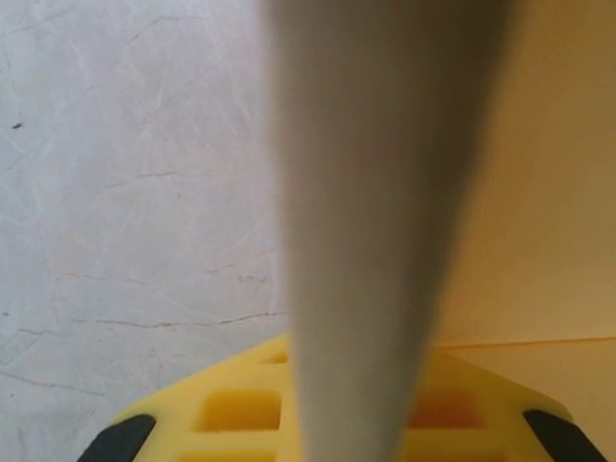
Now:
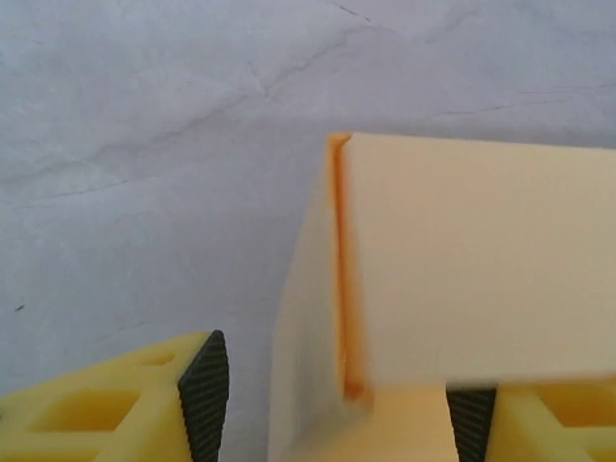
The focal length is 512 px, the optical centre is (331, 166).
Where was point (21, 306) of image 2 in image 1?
[19, 124]
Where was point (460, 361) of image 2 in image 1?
moved
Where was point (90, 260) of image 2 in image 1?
[110, 74]
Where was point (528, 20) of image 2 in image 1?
out of view
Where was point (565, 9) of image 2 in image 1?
out of view
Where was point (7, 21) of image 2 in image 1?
out of view
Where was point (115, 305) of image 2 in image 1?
[135, 142]
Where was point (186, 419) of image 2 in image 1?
on the gripper
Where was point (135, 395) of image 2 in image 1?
on the gripper
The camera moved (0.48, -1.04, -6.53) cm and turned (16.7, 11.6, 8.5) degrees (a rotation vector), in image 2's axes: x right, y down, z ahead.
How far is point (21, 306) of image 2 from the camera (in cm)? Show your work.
Same point in image 1: (19, 124)
Lens distortion: small
Corrected for the turn = (19, 124) rotated by (-16.7, -11.6, -8.5) degrees = (-153, 347)
Parallax in x = -153 − 21 = -174 px
Pixels from centre = -153 − 331 = -484 px
Depth = (focal length × move right − pixels from centre × move ahead) ÷ parallax = (512 × 0.48 − (-484) × (-6.53)) ÷ (-174) = (245.76 − 3160.52) ÷ (-174) = -2914.76 ÷ (-174) = 16.8 cm
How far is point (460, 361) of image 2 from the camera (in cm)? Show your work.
Same point in image 1: it moved, so can't triangulate
Depth by eye ≈ 6.9 cm
